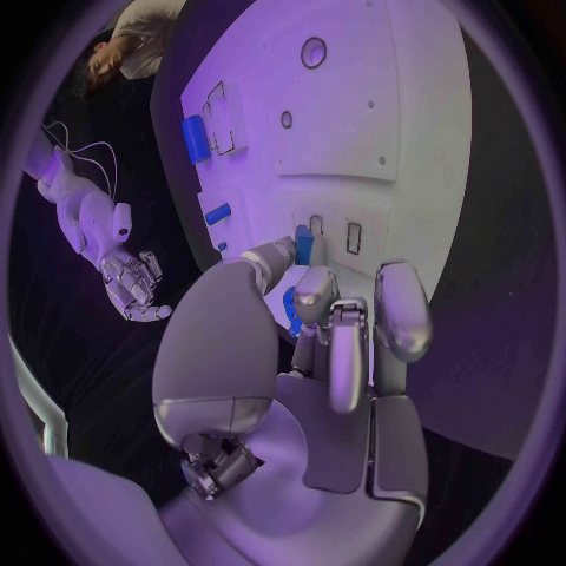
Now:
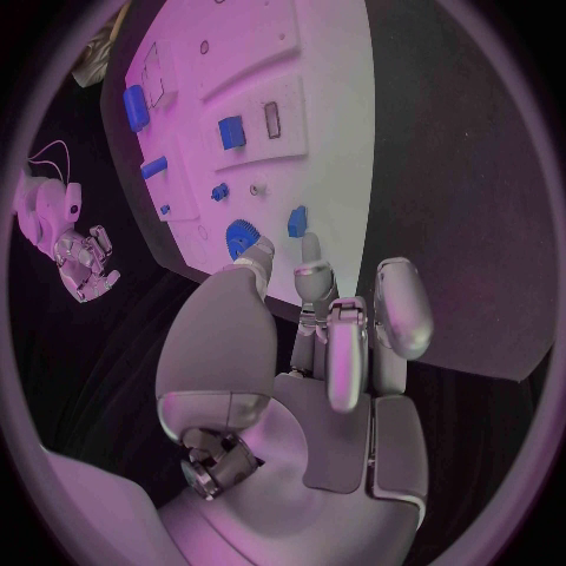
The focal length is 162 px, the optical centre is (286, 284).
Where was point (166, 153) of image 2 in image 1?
[230, 201]
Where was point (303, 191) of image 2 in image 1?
[365, 299]
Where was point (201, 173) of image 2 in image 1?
[266, 237]
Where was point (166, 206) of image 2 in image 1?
[224, 244]
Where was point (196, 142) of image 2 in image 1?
[266, 208]
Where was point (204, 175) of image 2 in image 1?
[270, 240]
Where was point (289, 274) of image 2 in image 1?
hidden
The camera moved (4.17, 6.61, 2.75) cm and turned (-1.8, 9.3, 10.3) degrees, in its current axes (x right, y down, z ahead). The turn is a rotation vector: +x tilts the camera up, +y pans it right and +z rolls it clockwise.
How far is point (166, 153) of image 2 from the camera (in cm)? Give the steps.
Same point in image 1: (230, 201)
Lens distortion: too large to triangulate
Depth: about 16.0 cm
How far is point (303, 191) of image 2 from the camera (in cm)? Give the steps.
Same point in image 1: (365, 299)
Lens distortion: too large to triangulate
Depth: about 14.5 cm
